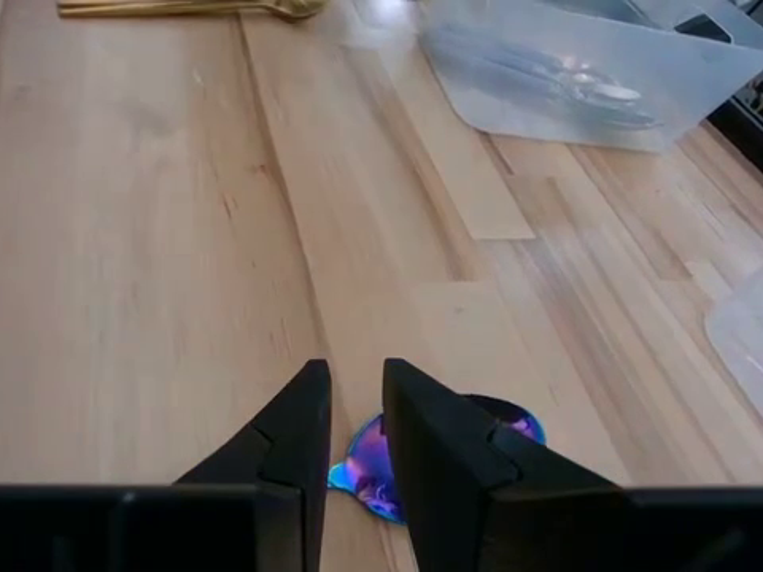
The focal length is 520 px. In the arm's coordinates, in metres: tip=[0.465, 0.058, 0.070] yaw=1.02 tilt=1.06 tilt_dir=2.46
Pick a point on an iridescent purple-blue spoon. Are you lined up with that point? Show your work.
Iridescent purple-blue spoon: at (369, 466)
Going straight down, the gripper lands at: (292, 493)
Gap right in the picture ≈ 0.025 m
Gap up in the picture ≈ 0.009 m
Picture right, in the arm's axes = (cos(yaw), sin(yaw)) = (cos(1.02), sin(1.02)) = (0.523, 0.852)
Picture up, in the arm's axes = (-sin(yaw), cos(yaw)) = (-0.852, 0.523)
Move = gap right × picture right + gap up × picture up = 0.025 × (0.523, 0.852) + 0.009 × (-0.852, 0.523) = (0.005, 0.026) m
Target = tip + move = (0.465, 0.058) + (0.005, 0.026) = (0.470, 0.084) m
Distance to move = √(0.005² + 0.026²) = 0.026 m
Lined up (within 0.02 m)? 0.026 ≥ 0.02, so no
